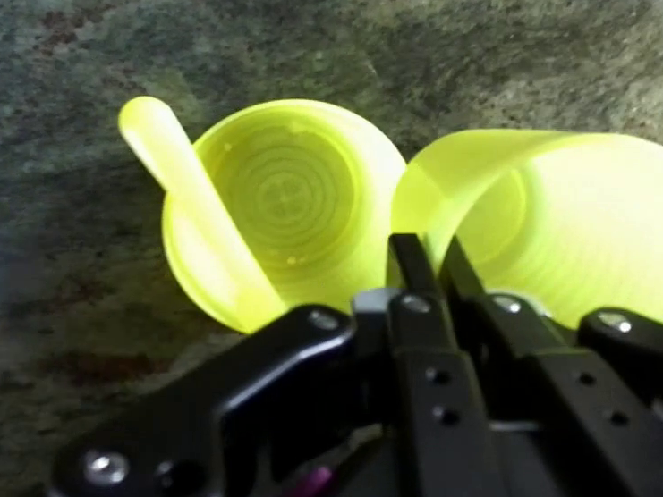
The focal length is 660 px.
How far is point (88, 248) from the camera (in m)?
0.347
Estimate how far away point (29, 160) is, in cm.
32.8
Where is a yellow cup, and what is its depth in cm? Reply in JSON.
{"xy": [605, 227], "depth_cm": 19.9}
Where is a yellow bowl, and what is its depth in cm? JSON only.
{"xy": [296, 182], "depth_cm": 34.4}
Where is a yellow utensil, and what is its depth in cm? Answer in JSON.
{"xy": [198, 209], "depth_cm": 29.0}
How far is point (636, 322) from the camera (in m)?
0.118
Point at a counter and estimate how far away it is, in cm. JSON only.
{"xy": [10, 30], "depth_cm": 30.7}
